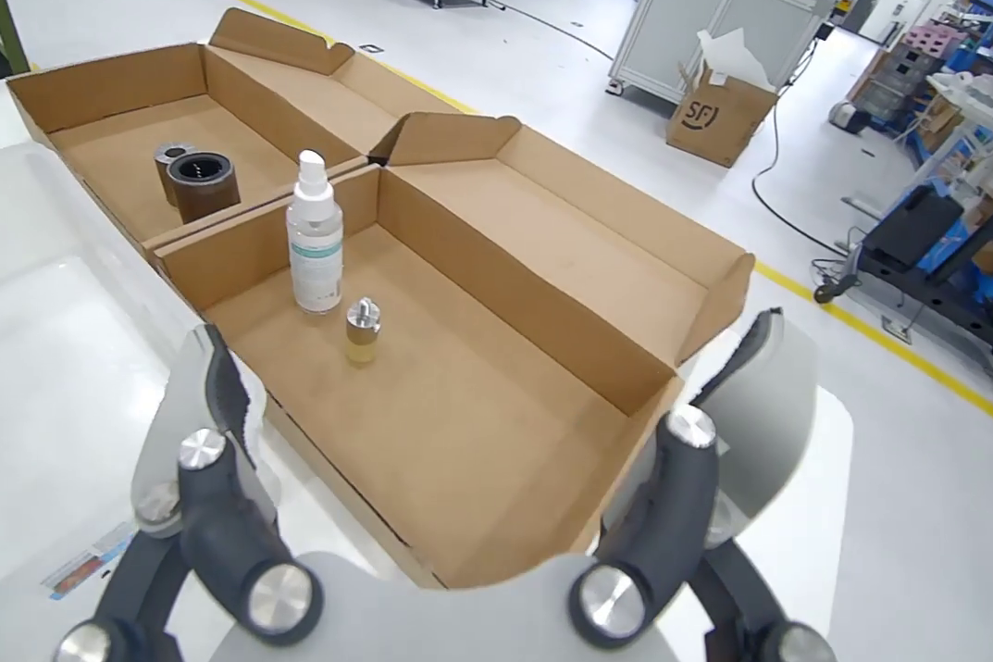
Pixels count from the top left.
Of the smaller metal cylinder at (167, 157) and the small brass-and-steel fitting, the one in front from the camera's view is the small brass-and-steel fitting.
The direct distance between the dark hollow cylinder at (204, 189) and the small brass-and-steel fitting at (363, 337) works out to 18 cm.
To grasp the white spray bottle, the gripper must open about 4 cm.
